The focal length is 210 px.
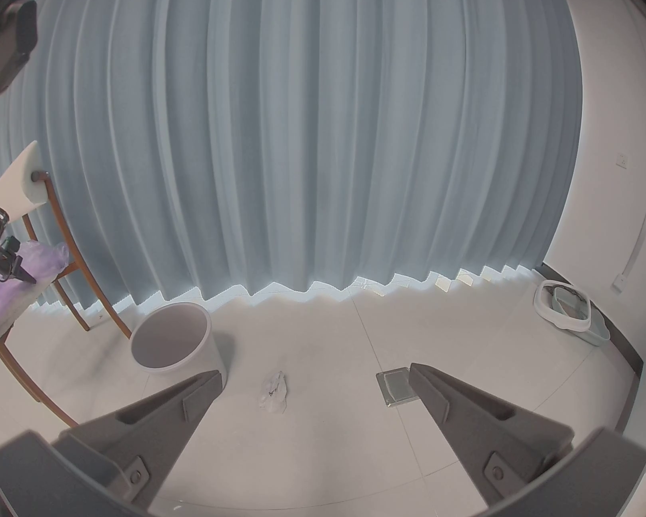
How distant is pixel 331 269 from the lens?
885 millimetres

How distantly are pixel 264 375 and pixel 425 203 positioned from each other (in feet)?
2.788

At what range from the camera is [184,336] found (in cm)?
54.0

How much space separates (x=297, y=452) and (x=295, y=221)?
0.696 metres

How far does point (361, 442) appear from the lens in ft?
1.328

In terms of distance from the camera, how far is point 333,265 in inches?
34.25

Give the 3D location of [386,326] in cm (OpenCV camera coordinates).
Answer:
(25.0, 26.2, 76.7)

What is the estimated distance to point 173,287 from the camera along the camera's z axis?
0.786 m

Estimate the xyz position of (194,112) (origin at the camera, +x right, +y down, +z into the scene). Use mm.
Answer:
(-406, -474, 523)

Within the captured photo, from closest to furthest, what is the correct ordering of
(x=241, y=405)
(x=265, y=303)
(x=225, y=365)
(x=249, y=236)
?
1. (x=241, y=405)
2. (x=225, y=365)
3. (x=249, y=236)
4. (x=265, y=303)

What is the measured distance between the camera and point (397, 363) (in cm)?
62.1

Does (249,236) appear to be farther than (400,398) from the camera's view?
Yes

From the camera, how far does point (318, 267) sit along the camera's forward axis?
895mm

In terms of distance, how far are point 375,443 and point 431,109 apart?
3.333 ft

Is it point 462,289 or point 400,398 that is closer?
point 400,398

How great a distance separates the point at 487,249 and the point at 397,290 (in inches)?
21.53

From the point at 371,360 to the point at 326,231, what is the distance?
49.8 cm

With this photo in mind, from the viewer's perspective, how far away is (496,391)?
47.7 cm

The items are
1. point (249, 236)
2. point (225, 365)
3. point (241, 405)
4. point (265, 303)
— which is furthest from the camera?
point (265, 303)

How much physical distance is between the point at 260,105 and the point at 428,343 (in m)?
1.008

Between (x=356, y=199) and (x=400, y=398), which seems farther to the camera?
(x=356, y=199)

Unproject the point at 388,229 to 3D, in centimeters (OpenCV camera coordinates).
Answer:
(26.2, -11.9, 81.2)

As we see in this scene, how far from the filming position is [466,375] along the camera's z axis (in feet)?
1.807
